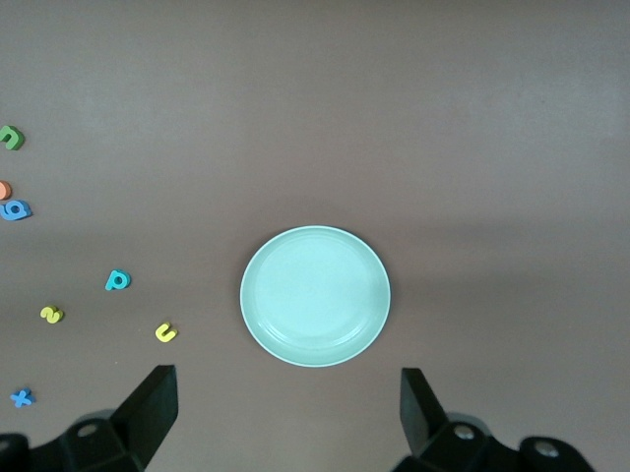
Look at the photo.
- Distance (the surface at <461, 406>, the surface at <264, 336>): 312 millimetres
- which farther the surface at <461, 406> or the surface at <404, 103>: The surface at <461, 406>
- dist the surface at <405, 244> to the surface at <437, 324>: 128 millimetres
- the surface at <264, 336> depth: 521 millimetres
